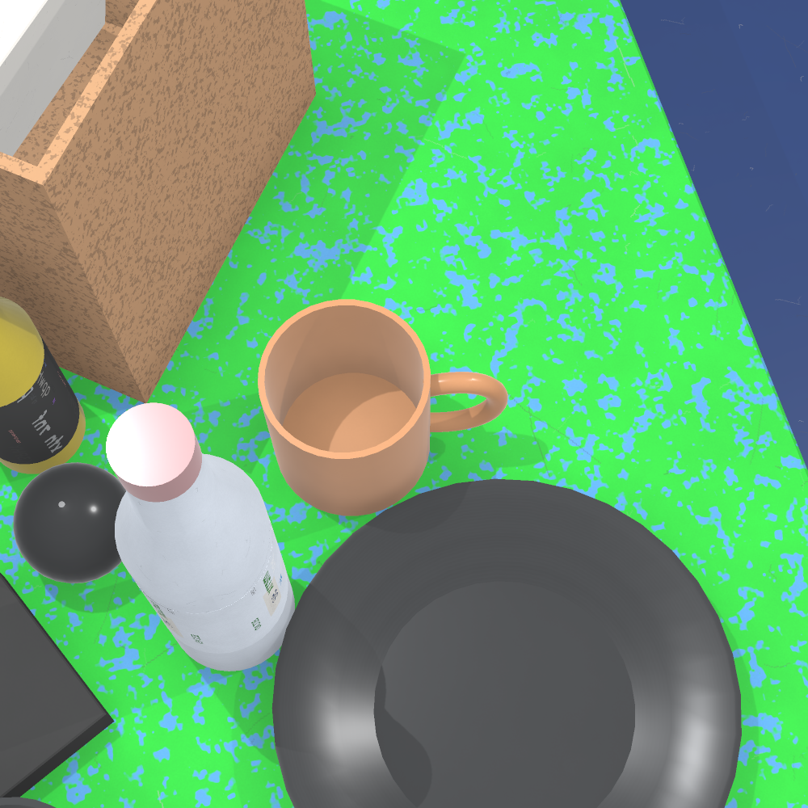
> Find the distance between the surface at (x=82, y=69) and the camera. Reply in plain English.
Its depth is about 32.7 inches.
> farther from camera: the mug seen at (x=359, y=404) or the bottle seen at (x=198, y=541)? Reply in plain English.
The mug lies farther out.
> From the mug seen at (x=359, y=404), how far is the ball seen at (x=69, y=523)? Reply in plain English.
My estimate is 6.2 inches.
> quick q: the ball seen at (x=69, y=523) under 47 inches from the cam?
yes
